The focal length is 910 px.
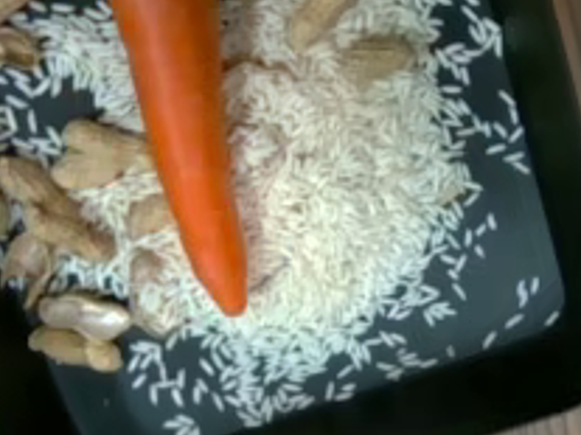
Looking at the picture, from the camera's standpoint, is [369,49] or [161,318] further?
[161,318]

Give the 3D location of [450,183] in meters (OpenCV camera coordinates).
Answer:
(0.050, -0.011, 0.284)

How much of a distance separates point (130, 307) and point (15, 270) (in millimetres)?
34

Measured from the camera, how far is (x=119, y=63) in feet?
0.930

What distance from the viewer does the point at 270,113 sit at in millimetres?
276

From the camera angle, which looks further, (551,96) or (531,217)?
(531,217)

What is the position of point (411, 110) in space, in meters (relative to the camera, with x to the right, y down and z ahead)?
(0.037, -0.032, 0.279)

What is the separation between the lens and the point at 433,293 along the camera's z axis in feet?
0.959

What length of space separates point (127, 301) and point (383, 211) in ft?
0.275

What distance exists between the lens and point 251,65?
0.275 m

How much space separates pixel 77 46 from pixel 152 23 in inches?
1.52

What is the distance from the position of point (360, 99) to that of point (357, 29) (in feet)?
0.067

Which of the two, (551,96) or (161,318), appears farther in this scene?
(161,318)

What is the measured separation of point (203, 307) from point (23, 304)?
0.174 ft

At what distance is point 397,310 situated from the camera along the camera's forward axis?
293 millimetres

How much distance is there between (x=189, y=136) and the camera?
263 millimetres

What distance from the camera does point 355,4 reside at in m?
0.275

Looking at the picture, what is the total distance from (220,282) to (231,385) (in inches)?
1.77

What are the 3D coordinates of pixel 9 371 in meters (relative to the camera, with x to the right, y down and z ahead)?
(-0.082, 0.047, 0.292)

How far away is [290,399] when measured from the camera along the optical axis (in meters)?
0.302

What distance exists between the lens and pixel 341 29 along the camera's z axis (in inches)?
10.82
